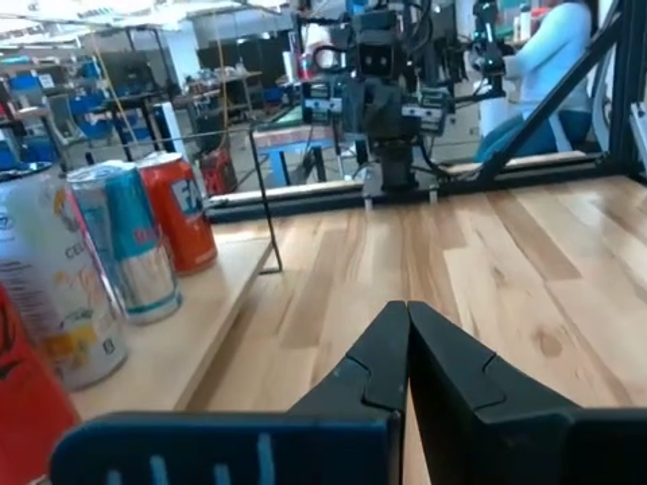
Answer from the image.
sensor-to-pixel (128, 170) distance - 37.9 cm
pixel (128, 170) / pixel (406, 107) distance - 32.4 cm
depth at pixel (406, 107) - 53.4 cm
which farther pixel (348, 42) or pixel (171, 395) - pixel (348, 42)
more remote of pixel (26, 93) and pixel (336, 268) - pixel (26, 93)
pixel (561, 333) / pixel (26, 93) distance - 504.9 cm
